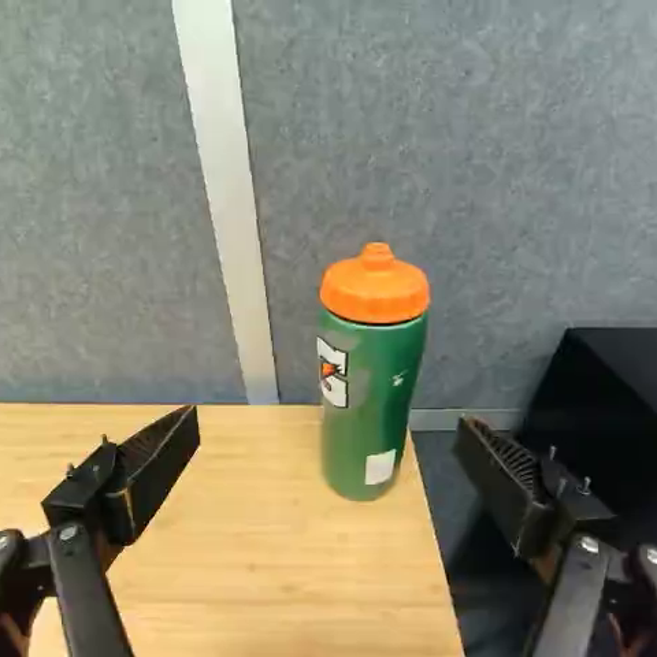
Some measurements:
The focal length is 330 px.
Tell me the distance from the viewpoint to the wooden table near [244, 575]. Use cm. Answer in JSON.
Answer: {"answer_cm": 24.8}
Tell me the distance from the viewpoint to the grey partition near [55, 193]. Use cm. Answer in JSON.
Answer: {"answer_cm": 28.9}
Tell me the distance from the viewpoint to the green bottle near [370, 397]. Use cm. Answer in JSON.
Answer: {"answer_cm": 22.1}
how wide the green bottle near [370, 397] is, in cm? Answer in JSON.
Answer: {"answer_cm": 6.8}
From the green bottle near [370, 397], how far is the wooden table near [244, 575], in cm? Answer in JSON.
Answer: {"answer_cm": 17.1}
